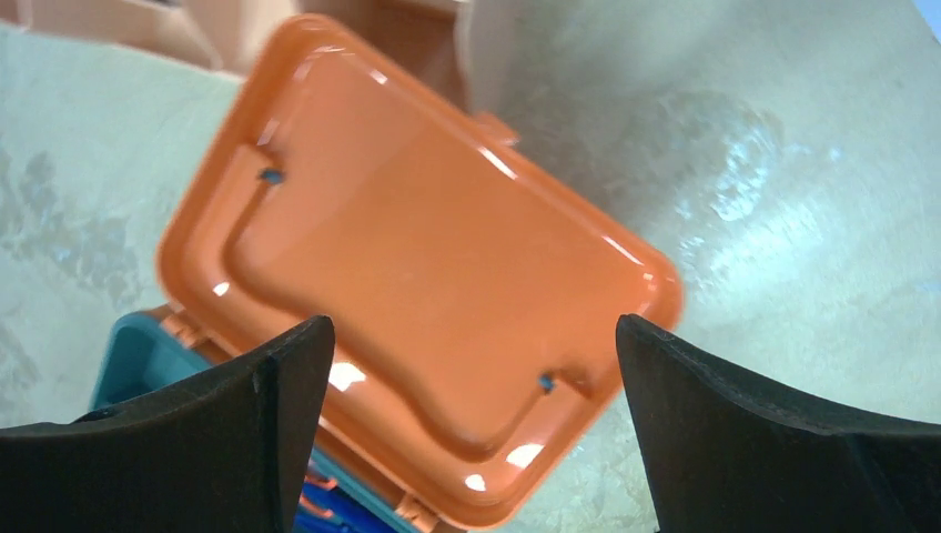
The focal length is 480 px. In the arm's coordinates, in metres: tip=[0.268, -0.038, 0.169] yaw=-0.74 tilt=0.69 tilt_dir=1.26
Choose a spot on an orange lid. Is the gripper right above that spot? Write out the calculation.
Orange lid: pixel (364, 215)
Where the gripper would land: (533, 261)
Gap right in the picture ≈ -0.082 m
Gap up in the picture ≈ 0.019 m
Picture right, in the arm's axes = (cos(yaw), sin(yaw)) = (cos(-0.74), sin(-0.74)) = (0.738, -0.674)
Picture up, in the arm's axes = (-sin(yaw), cos(yaw)) = (0.674, 0.738)
Move = gap right × picture right + gap up × picture up = -0.082 × (0.738, -0.674) + 0.019 × (0.674, 0.738) = (-0.048, 0.069) m
New position = tip + move = (0.268, -0.038) + (-0.048, 0.069) = (0.220, 0.031) m
Length of the move = √((-0.048)² + 0.069²) = 0.084 m
Lined up (within 0.02 m)? 0.084 ≥ 0.02, so no
